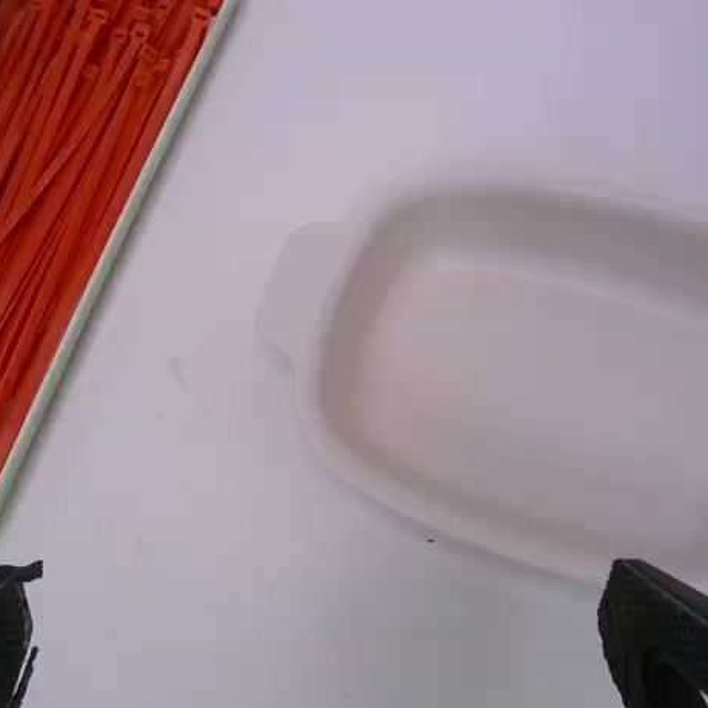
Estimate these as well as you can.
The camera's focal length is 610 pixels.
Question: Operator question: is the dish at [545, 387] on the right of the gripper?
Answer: Yes

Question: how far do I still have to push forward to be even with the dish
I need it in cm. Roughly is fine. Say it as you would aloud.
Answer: Sixteen centimetres

